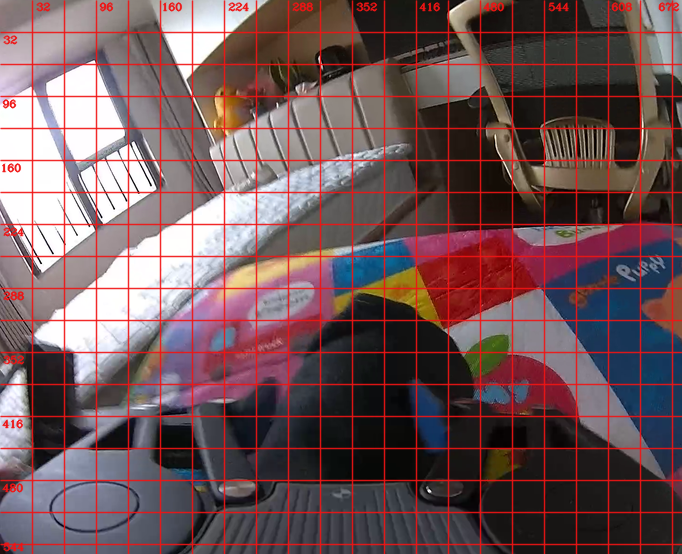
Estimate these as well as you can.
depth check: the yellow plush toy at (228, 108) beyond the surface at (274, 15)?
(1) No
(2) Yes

(2) Yes

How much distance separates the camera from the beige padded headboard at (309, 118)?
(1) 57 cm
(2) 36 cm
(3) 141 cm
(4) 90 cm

(3) 141 cm

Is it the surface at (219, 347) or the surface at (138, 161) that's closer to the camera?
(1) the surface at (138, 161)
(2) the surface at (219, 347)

(2) the surface at (219, 347)

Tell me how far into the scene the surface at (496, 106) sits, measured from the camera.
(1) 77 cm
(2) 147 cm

(1) 77 cm

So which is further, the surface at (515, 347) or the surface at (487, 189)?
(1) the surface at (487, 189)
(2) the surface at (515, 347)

(1) the surface at (487, 189)

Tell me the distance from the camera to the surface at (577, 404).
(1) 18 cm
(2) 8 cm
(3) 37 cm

(1) 18 cm

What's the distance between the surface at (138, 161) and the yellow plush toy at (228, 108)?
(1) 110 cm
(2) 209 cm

(1) 110 cm

